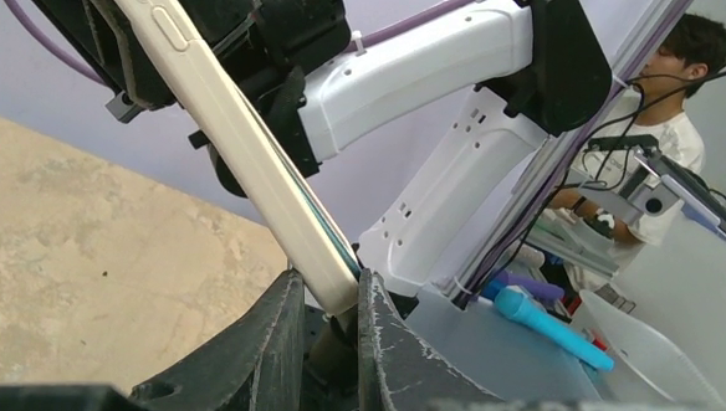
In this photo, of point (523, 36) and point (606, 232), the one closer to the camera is point (523, 36).
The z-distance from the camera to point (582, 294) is 120.7 centimeters.
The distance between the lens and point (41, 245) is 52.8 centimeters.
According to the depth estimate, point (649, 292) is 281.8 centimeters from the camera.
